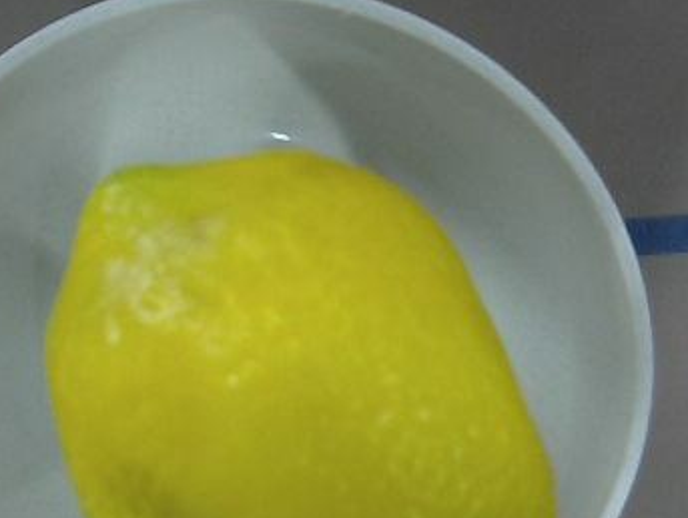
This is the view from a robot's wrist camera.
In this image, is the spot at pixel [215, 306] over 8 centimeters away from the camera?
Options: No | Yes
Yes
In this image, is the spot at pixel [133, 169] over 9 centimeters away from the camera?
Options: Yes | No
Yes
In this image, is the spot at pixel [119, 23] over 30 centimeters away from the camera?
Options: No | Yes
No
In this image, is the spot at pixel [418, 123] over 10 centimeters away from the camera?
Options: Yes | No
Yes
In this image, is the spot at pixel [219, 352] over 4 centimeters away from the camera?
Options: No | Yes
Yes
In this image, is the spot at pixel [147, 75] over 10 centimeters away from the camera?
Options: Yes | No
Yes
